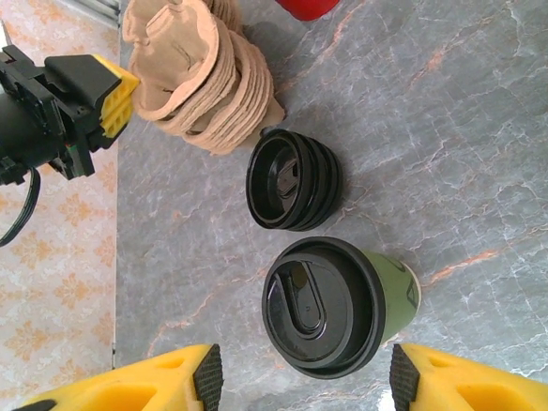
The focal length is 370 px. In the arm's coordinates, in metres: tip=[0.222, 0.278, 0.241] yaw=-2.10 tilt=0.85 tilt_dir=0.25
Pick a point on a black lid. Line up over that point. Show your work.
Black lid: pixel (324, 313)
Where the gripper would land: (496, 294)
Gap right in the image ≈ -0.069 m
Gap up in the image ≈ -0.005 m
Image right, in the arm's axes = (cos(yaw), sin(yaw)) = (cos(-2.10), sin(-2.10)) = (-0.505, -0.863)
Image up, in the arm's axes = (-sin(yaw), cos(yaw)) = (0.863, -0.505)
Move = gap right × image right + gap up × image up = -0.069 × (-0.505, -0.863) + (-0.005) × (0.863, -0.505) = (0.031, 0.062) m
Target = tip + move = (0.222, 0.278) + (0.031, 0.062) = (0.253, 0.340) m
Length of the move = √(0.031² + 0.062²) = 0.069 m
Already lined up (within 0.02 m)? 0.069 ≥ 0.02, so no
